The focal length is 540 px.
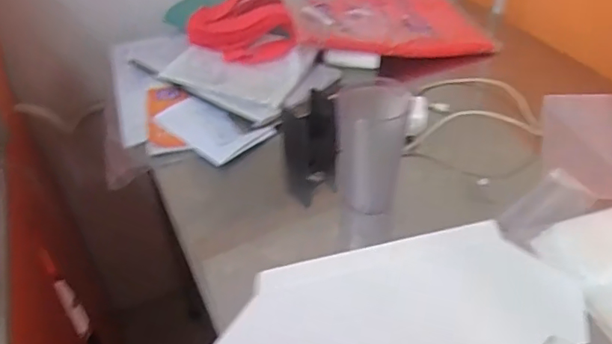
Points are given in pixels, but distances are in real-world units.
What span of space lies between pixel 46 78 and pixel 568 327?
945mm

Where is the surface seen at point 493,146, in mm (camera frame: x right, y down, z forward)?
(253, -34, 744)

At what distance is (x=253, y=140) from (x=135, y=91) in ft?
0.772

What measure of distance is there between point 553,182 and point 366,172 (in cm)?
23.3

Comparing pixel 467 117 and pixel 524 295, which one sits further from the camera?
pixel 467 117

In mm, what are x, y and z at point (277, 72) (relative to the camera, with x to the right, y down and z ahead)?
(-44, -156, 847)

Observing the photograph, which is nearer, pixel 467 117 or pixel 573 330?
pixel 573 330

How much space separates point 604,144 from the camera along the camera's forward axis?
73.3 centimetres

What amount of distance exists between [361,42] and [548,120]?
0.296 meters

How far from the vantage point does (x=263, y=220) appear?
2.550 feet

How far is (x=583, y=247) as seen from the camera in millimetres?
594

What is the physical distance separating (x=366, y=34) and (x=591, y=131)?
0.375m

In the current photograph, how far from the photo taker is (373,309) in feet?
1.270

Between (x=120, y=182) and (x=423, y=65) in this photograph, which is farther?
(x=423, y=65)

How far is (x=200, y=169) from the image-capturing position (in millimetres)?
735

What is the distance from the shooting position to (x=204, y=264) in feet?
2.494

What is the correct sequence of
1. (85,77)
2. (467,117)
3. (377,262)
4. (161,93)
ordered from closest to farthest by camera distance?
(377,262), (467,117), (161,93), (85,77)

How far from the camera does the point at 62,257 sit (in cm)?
116.6

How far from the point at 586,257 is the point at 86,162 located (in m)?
0.943

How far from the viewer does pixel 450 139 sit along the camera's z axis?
751 millimetres

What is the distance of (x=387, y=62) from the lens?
0.897 metres

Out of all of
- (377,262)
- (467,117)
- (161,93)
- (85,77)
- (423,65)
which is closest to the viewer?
(377,262)

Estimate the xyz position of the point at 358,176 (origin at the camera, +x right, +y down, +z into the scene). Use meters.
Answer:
(0.062, 0.006, 0.647)
